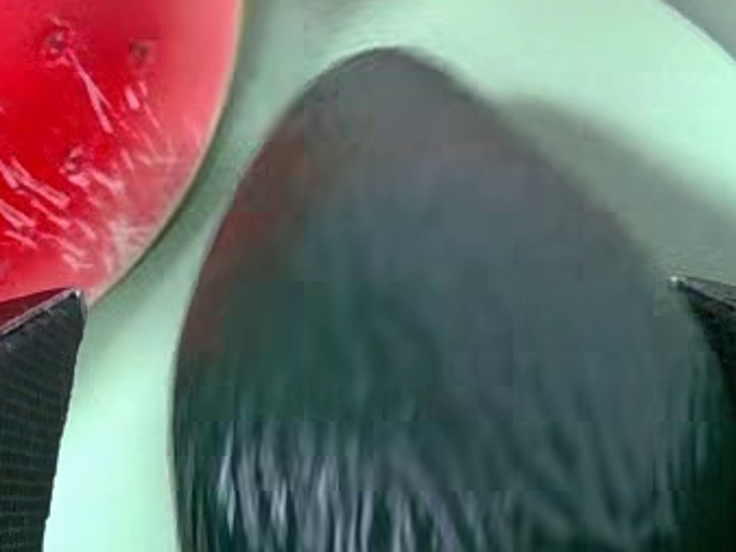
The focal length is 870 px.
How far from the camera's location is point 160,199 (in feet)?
0.459

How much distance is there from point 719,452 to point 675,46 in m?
0.073

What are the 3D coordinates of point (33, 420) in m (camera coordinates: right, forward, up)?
(-0.032, 0.080, -0.014)

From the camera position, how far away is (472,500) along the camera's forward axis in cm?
6.7

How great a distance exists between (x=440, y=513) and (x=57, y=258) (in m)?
0.082

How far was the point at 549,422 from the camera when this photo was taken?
7.1cm

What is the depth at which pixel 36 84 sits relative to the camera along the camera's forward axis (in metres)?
0.109

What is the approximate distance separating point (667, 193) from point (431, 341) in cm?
6.1

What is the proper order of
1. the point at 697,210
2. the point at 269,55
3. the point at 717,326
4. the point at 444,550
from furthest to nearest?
the point at 269,55 → the point at 697,210 → the point at 717,326 → the point at 444,550

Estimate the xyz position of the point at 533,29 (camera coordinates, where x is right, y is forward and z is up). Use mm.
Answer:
(26, 140, 40)

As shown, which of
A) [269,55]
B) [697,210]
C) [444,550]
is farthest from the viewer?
[269,55]

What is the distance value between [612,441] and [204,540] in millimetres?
36

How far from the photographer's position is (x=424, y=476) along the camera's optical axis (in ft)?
0.223

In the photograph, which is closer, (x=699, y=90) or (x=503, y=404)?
(x=503, y=404)

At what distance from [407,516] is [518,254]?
1.07 inches

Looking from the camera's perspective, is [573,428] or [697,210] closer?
[573,428]

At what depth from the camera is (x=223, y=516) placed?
75 mm

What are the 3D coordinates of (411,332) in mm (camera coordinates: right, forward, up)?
(4, 75, -5)

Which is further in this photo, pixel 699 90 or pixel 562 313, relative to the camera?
pixel 699 90

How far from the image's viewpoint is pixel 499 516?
0.067 meters

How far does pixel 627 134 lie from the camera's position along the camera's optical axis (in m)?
0.127

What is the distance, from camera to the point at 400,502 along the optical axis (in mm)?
68
